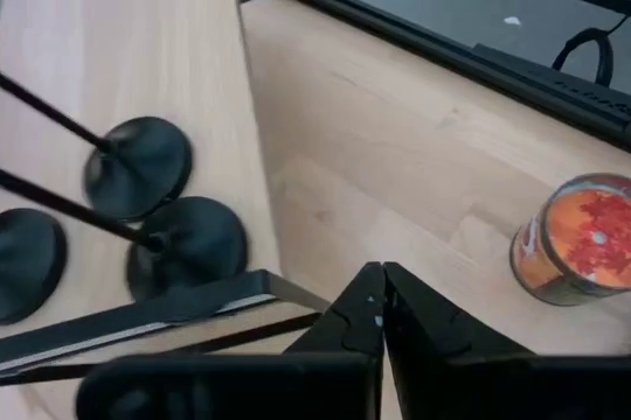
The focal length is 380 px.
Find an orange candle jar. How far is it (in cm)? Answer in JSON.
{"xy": [596, 249], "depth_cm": 24.2}
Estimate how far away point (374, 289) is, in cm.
8.4
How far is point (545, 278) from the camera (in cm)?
26.1
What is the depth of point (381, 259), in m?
0.34
